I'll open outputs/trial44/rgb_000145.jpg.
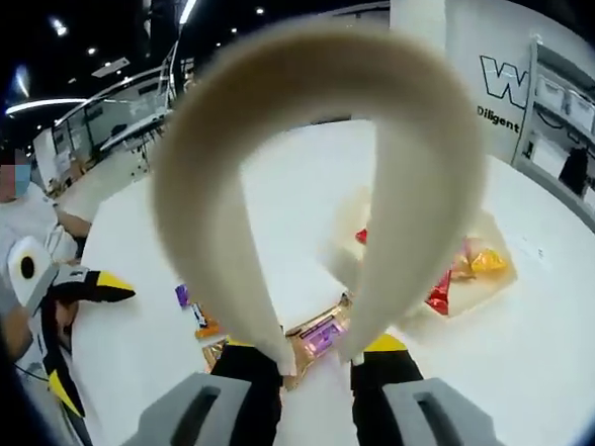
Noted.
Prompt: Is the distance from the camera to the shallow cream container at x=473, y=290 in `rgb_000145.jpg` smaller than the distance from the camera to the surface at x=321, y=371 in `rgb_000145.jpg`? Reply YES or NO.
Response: NO.

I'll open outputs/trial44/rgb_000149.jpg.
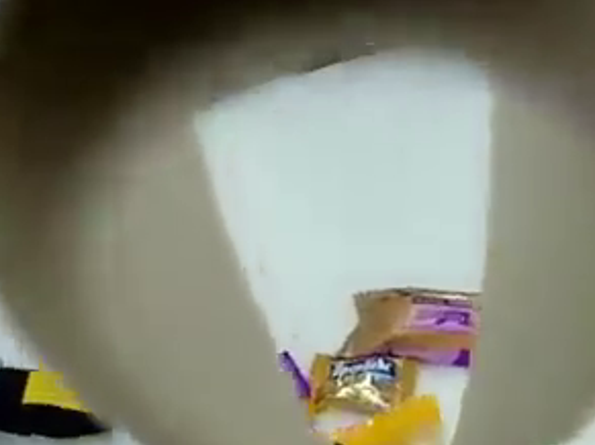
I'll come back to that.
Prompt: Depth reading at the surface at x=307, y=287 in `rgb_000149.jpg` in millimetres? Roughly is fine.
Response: 222 millimeters.

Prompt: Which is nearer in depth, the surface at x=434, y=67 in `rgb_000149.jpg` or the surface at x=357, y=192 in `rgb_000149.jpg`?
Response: The surface at x=357, y=192 in `rgb_000149.jpg`.

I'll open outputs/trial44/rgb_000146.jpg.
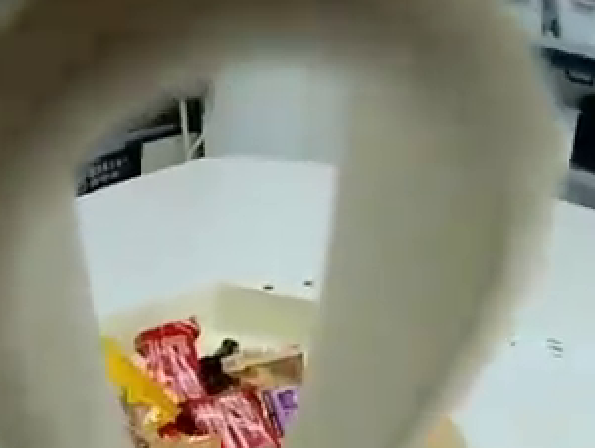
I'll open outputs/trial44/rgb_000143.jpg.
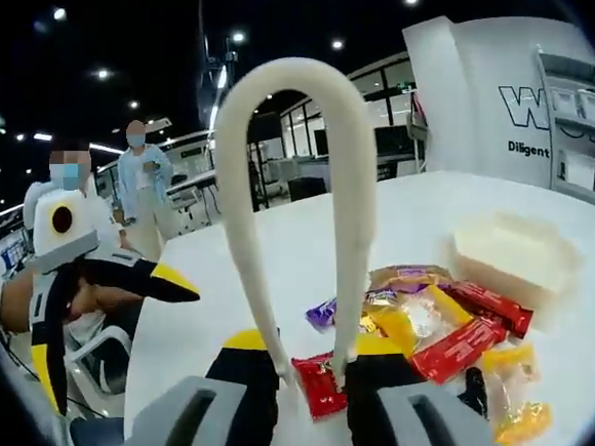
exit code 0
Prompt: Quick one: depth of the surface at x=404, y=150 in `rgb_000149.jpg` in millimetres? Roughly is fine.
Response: 324 millimeters.

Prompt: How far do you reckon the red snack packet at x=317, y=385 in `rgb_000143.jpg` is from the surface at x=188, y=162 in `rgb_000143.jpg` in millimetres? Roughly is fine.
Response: 5591 millimeters.

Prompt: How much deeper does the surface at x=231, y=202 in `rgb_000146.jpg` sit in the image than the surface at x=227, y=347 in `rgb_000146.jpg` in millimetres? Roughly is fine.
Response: 408 millimeters.

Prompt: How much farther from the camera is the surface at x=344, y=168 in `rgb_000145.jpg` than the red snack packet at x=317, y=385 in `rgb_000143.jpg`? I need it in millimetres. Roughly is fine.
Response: 278 millimeters.

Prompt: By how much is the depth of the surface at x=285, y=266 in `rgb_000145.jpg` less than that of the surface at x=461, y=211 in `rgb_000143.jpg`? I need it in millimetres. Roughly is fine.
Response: 141 millimeters.

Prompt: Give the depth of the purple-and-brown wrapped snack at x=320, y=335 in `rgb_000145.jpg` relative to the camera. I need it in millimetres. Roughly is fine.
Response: 136 millimeters.

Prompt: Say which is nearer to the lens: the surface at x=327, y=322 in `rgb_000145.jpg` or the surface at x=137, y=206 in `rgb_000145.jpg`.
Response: The surface at x=327, y=322 in `rgb_000145.jpg`.

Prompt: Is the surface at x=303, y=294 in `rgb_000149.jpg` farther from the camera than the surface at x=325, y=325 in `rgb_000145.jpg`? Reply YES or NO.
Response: YES.

